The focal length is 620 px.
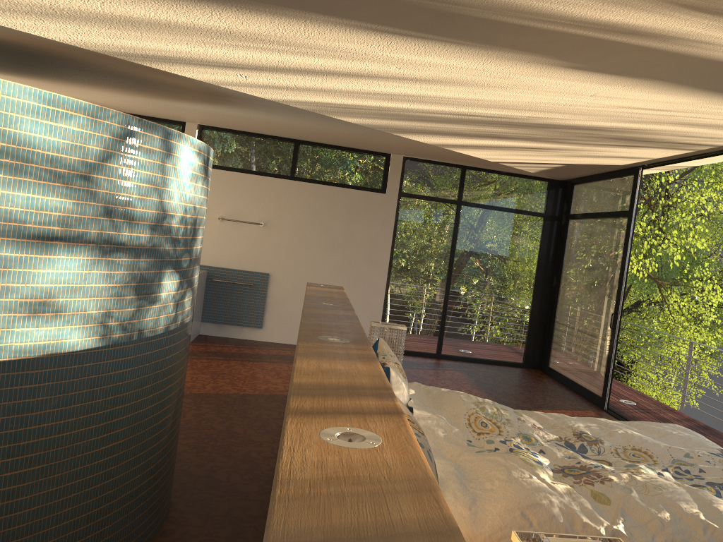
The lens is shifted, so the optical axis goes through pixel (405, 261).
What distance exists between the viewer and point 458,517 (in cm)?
196

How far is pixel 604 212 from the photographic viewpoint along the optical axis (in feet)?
22.5

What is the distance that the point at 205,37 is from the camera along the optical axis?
1804 mm

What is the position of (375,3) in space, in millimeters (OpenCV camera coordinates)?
(-74, -646, 1562)

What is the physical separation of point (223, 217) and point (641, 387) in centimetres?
1576

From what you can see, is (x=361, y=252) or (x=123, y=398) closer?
(x=123, y=398)

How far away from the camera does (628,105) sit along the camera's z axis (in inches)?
118

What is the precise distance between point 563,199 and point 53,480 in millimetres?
7030

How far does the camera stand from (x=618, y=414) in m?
6.19

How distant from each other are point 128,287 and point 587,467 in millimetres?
1910

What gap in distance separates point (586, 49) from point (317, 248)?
5855 mm

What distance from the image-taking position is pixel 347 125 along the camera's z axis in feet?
12.0

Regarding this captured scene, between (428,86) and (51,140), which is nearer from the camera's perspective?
(51,140)

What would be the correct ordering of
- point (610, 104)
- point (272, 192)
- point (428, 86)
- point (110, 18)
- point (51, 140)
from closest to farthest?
point (110, 18)
point (51, 140)
point (428, 86)
point (610, 104)
point (272, 192)

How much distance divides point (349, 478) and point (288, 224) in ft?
21.5

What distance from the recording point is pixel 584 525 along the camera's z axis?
2012 millimetres

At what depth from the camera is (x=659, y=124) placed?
11.8ft

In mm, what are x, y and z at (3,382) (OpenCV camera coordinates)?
(-1214, 367, 1887)

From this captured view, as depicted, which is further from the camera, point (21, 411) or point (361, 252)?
point (361, 252)

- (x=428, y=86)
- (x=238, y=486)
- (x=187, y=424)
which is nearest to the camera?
(x=428, y=86)

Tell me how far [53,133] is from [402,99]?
1387 millimetres

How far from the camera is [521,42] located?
1922 millimetres

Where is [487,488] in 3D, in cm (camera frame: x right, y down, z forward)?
(28, 78, 214)
